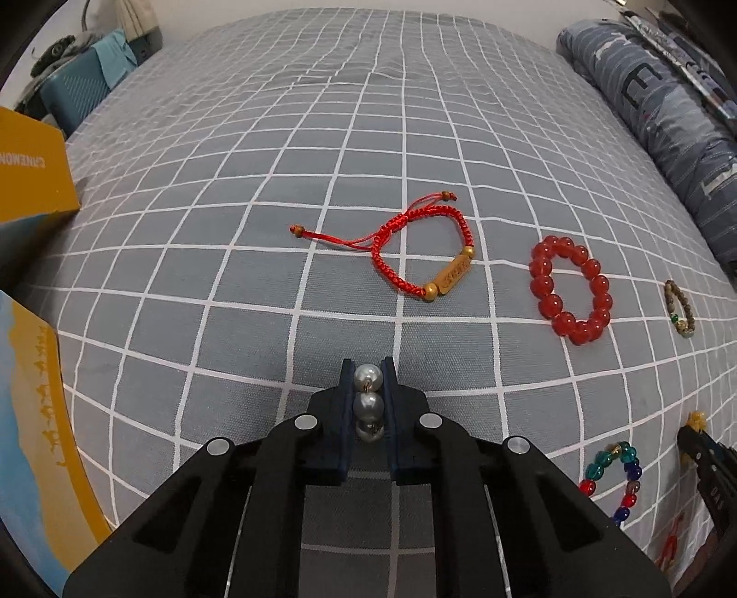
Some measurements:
From the viewpoint of this photo, the point at <487, 229> is 7 inches away.
The picture puts the point at <202, 372> at a depth of 5 inches.
The estimated depth of the point at <203, 337> from the camera is 5 inches.
The distance from the camera to the point at <258, 193> comes out to 7 inches.
As for the point at <596, 368> and the point at <554, 242>, the farther away is the point at <554, 242>.
